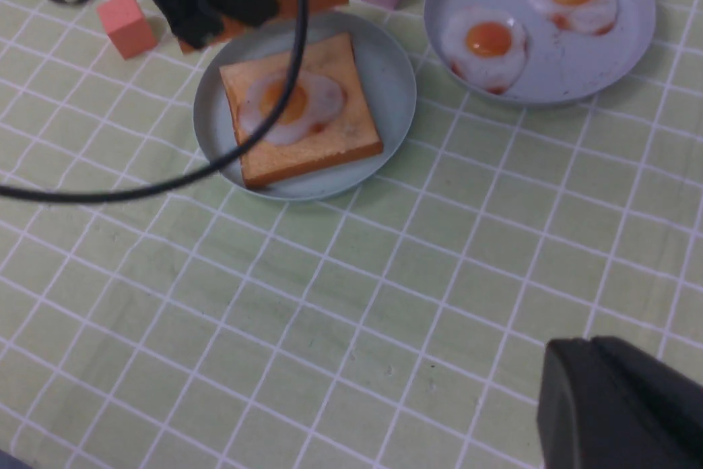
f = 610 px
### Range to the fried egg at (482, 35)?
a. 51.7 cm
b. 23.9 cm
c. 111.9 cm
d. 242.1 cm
a

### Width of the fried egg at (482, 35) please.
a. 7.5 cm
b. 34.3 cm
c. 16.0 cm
a

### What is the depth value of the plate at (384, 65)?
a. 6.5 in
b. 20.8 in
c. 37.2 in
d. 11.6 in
b

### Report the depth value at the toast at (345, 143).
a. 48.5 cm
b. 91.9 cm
a

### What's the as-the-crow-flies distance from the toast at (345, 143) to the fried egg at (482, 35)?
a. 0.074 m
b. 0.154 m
b

